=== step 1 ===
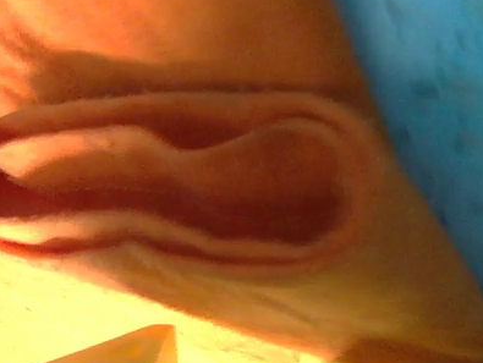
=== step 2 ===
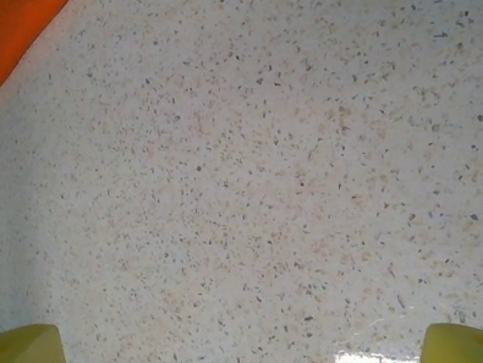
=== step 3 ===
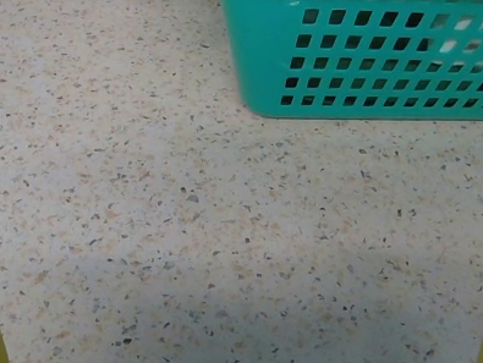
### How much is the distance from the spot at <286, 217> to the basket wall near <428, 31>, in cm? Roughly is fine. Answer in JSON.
{"value_cm": 10}

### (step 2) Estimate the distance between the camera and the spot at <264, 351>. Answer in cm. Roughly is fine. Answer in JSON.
{"value_cm": 28}

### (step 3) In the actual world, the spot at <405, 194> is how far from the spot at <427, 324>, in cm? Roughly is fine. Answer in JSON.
{"value_cm": 7}

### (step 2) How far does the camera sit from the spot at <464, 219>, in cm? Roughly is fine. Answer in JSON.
{"value_cm": 20}

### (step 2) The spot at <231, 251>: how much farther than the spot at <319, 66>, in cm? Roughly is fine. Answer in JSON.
{"value_cm": 5}

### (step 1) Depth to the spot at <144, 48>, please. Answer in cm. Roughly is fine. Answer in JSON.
{"value_cm": 7}

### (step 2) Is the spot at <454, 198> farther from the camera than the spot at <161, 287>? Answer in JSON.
{"value": false}

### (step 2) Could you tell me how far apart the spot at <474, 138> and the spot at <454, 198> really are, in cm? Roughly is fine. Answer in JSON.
{"value_cm": 3}

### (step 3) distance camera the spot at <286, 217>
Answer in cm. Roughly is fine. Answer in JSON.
{"value_cm": 21}

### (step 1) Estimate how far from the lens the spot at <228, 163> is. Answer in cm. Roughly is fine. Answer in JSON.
{"value_cm": 7}

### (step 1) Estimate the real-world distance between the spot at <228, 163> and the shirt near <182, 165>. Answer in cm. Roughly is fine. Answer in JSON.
{"value_cm": 1}

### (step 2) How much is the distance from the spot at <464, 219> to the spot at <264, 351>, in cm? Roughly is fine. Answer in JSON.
{"value_cm": 14}

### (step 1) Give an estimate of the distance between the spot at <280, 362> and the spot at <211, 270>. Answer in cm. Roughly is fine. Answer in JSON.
{"value_cm": 3}

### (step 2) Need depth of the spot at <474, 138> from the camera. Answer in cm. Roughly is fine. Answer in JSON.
{"value_cm": 19}

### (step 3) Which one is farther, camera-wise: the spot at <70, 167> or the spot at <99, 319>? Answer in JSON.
{"value": "spot at <70, 167>"}

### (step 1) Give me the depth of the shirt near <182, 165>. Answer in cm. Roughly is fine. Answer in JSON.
{"value_cm": 8}

